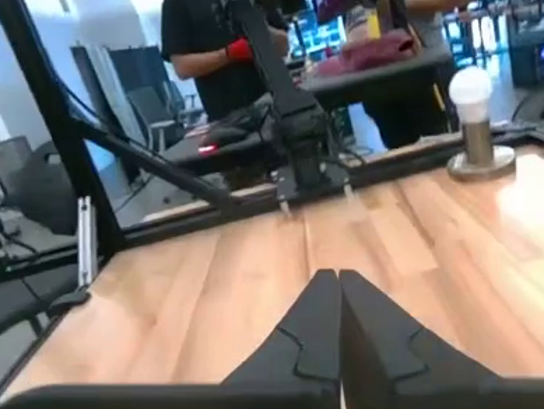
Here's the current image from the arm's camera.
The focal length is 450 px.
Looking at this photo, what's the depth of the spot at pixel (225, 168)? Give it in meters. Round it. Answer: 1.11 m
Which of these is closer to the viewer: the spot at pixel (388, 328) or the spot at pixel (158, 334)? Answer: the spot at pixel (388, 328)
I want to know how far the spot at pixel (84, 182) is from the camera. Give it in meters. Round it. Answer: 0.76 m
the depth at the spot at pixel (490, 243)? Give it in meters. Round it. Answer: 0.47 m
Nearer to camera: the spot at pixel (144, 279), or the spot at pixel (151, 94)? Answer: the spot at pixel (144, 279)
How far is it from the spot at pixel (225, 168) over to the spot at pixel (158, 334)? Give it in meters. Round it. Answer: 0.65 m
